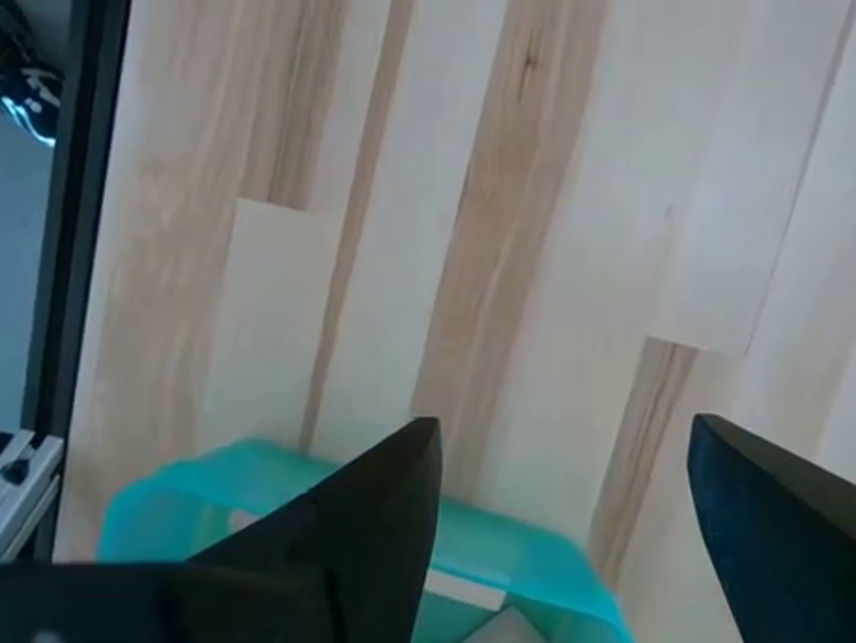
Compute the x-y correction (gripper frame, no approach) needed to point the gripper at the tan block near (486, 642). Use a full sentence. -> It's 1.9 centimeters to the left and 15.8 centimeters down in the gripper's frame.
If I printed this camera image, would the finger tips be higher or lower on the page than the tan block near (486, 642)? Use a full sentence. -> In the camera image, the finger tips appear higher than the tan block near (486, 642).
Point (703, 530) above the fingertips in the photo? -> No.
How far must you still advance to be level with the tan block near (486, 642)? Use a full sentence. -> To be level with the tan block near (486, 642), the gripper must still advance 10.3 centimeters.
